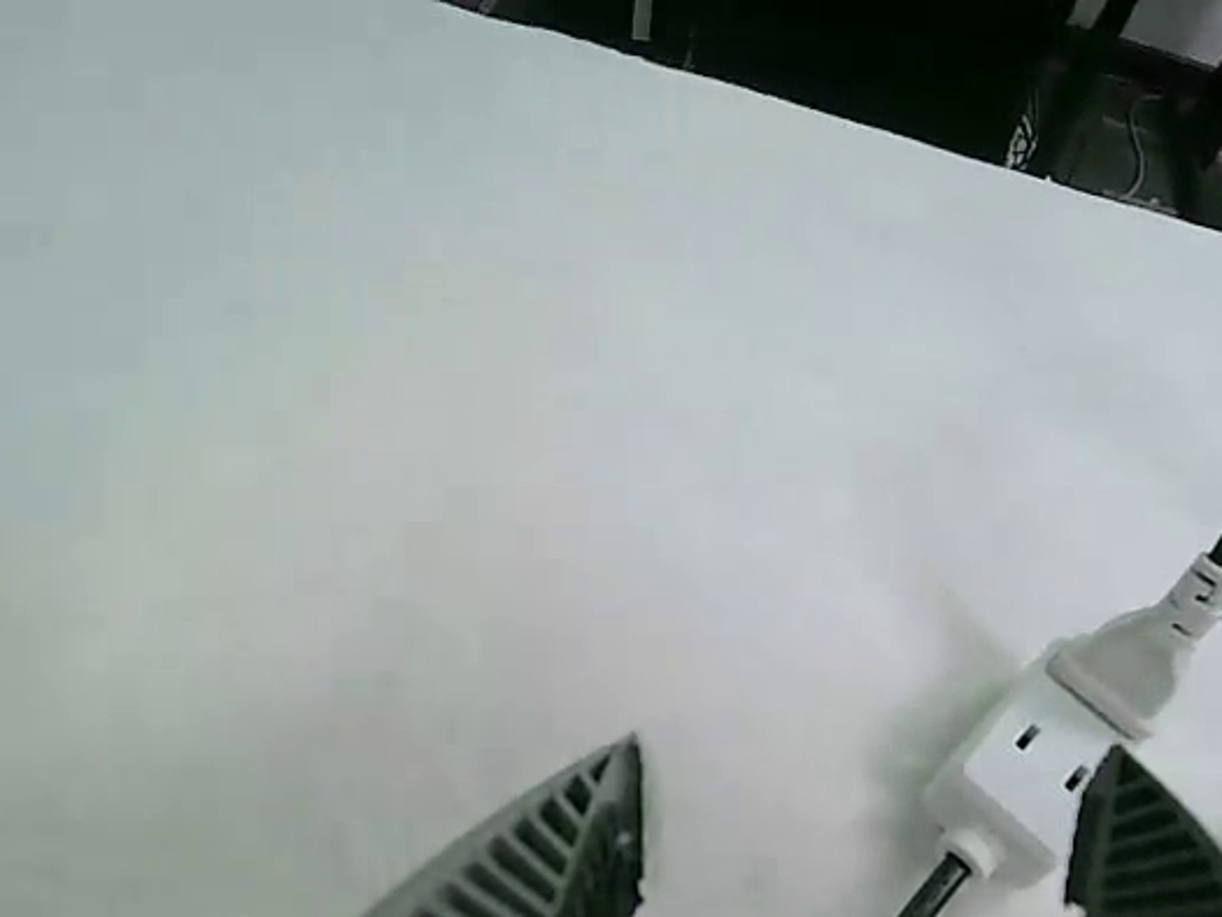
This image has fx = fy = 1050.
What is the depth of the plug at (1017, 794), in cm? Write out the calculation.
Actual size ~ 3.7 cm
Opposite edges: (962, 857), (1093, 711)
Size in the image = sqrt((1093 - 962)**2 + (857 - 711)**2) = 196 px
Depth = focal length * actual size / size in the image = 1050 * 3.7 / 196 = 19.8 cm
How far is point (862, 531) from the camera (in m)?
0.232
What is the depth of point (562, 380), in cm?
23.6
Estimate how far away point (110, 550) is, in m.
0.198
